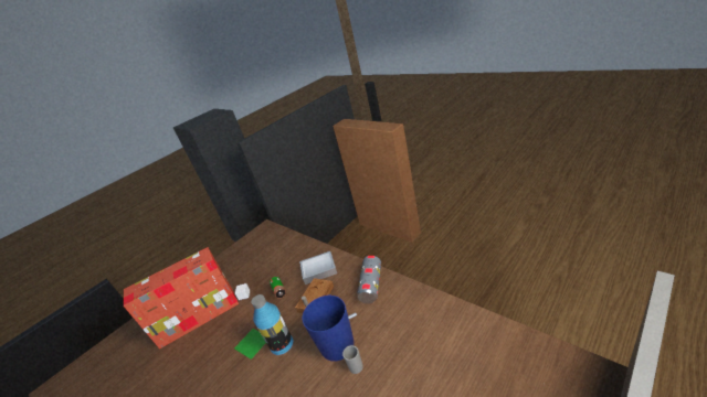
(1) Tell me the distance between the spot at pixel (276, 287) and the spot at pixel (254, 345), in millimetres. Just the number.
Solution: 170
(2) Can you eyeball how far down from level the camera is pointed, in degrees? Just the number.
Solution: 32
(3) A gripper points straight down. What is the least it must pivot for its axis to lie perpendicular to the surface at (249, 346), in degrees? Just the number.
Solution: 0
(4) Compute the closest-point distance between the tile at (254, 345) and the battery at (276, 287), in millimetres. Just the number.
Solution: 103
